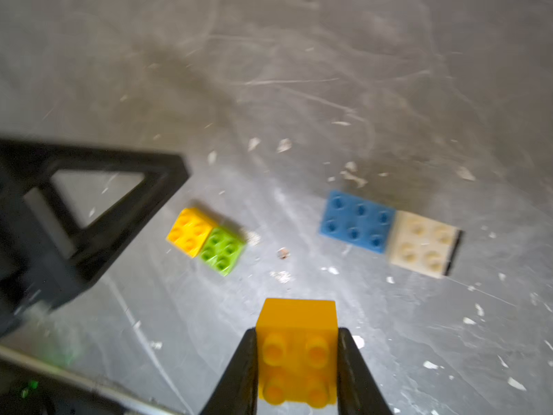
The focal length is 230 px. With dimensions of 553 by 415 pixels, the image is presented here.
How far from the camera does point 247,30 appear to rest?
0.744 ft

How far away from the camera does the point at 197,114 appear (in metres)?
0.24

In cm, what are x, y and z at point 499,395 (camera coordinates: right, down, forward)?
(21.2, 16.8, 20.3)

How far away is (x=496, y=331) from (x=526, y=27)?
258 mm

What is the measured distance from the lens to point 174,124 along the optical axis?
0.24m

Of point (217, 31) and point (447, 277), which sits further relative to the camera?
point (217, 31)

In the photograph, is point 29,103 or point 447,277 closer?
point 447,277

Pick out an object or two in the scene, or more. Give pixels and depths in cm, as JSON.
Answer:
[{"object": "blue brick", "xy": [357, 221], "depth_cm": 16.4}, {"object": "yellow lego brick", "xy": [294, 352], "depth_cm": 8.0}]

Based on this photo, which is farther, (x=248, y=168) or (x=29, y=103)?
(x=29, y=103)

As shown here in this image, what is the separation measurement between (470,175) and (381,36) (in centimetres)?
14.5

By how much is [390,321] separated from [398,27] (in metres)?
0.26

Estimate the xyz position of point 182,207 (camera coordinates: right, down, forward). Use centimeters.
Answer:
(-9.5, 0.0, 24.6)

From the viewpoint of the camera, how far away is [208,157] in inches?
9.42

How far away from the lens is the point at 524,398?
0.20m

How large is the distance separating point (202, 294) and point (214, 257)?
0.166 ft

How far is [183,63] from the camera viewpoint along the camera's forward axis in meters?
0.24

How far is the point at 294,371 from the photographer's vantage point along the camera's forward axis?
0.08 metres

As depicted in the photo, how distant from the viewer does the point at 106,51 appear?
0.826ft
